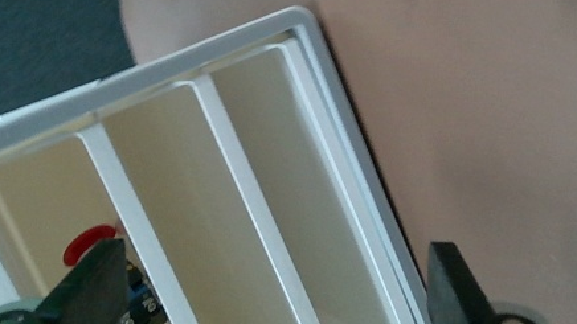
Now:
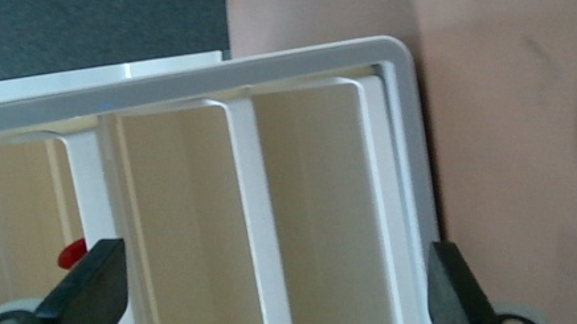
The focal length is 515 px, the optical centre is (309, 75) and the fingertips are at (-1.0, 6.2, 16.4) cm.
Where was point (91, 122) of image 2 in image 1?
[91, 118]
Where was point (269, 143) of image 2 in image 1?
[229, 107]
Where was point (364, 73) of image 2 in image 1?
[283, 37]
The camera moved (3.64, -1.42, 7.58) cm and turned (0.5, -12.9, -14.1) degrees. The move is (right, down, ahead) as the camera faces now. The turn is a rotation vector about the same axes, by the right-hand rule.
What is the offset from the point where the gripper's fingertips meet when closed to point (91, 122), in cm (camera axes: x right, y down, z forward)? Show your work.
Same point in image 1: (91, 118)
Lens distortion: small
Without the rotation = (91, 118) rotated by (-0.5, 12.9, 14.1) degrees = (213, 82)
Parallax in x = 213 - 91 = 122 px
Pixels from centre = 213 - 309 = -96 px
Depth = (focal length * move right - pixels from centre * move ahead) / parallax = (515 * 3.64 - (-96) * 7.58) / 122 = (1874.6 - (-727.68)) / 122 = 2602.28 / 122 = 21.3 cm
Right of the camera = (x - centre x) * depth / focal length = (91 - 309) * 21.3 / 515 = -9.0 cm
Down from the camera = (y - centre y) * depth / focal length = (122 - 75) * 21.3 / 515 = 1.9 cm
From the fingertips = (right, down, depth) - fingertips = (-9.0, 1.9, 21.3) - (-1.0, 6.2, 16.4) = (-8.0, -4.3, 4.9) cm
Is that point where the fingertips would close? no
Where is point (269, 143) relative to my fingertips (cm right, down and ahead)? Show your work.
Same point in image 1: (229, 107)
Lens distortion: small
Without the rotation = (229, 107) rotated by (-0.5, 12.9, 14.1) degrees = (339, 105)
Parallax in x = 339 - 269 = 70 px
Pixels from centre = 339 - 309 = 30 px
Depth = (focal length * move right - pixels from centre * move ahead) / parallax = (515 * 3.64 - 30 * 7.58) / 70 = (1874.6 - 227.4) / 70 = 1647.2 / 70 = 23.5 cm
Right of the camera = (x - centre x) * depth / focal length = (269 - 309) * 23.5 / 515 = -1.8 cm
Down from the camera = (y - centre y) * depth / focal length = (143 - 75) * 23.5 / 515 = 3.1 cm
From the fingertips = (right, down, depth) - fingertips = (-1.8, 3.1, 23.5) - (-1.0, 6.2, 16.4) = (-0.8, -3.1, 7.1) cm
Is that point where the fingertips would close? no
